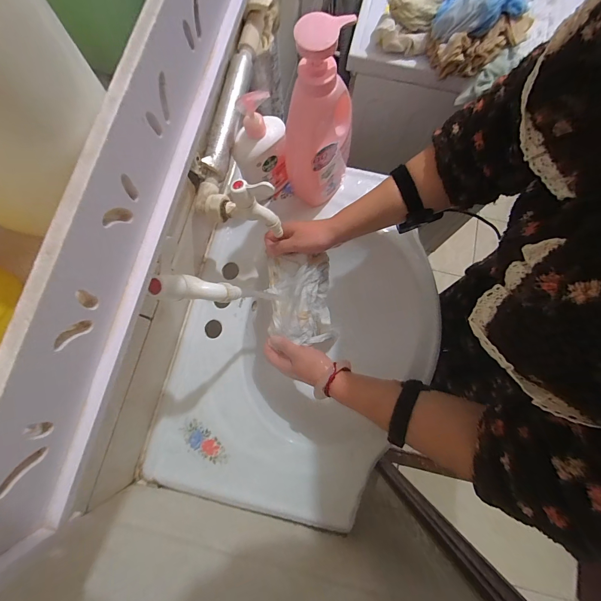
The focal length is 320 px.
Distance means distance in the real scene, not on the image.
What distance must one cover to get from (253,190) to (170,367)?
327 mm

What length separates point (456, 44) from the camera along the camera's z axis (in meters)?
0.511

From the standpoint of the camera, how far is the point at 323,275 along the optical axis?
21.70 inches

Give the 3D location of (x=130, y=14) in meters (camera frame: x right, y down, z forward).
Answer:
(-0.085, -0.143, 0.161)

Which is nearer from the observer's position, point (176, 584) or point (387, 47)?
point (176, 584)

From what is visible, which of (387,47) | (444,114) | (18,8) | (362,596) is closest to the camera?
(18,8)

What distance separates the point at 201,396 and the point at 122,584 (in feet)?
0.854

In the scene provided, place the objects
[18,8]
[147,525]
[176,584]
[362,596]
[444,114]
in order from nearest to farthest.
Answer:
1. [18,8]
2. [176,584]
3. [362,596]
4. [147,525]
5. [444,114]

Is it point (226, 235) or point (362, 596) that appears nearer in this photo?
point (362, 596)

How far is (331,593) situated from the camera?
362 millimetres

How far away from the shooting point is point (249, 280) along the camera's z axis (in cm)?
57.1

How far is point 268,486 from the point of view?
0.502 metres

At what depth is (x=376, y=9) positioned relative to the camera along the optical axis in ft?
2.227

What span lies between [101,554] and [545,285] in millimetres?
473

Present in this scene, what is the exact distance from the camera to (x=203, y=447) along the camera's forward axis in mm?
520

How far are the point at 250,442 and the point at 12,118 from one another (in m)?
0.515

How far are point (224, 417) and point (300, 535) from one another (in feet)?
0.683

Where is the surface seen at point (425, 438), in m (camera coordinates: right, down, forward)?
(0.149, 0.164, 0.382)

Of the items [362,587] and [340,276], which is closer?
[362,587]

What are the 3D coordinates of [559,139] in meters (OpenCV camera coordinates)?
(0.181, -0.113, 0.225)

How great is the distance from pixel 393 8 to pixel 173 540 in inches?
33.49

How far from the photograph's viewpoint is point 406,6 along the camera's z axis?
534 millimetres

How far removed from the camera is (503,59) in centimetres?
54.1
